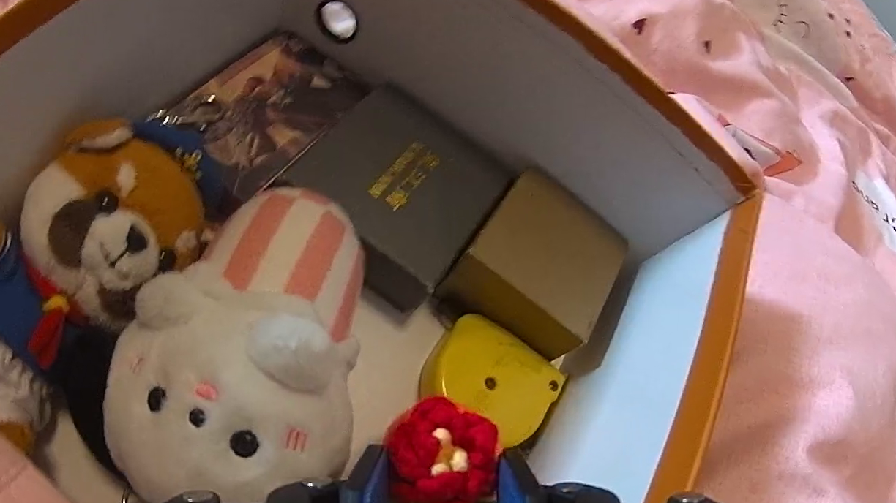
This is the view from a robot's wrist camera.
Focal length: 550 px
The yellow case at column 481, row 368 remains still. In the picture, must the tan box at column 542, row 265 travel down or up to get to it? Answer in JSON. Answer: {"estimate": "down"}
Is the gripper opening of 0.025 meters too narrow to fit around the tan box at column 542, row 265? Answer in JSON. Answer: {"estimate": true}
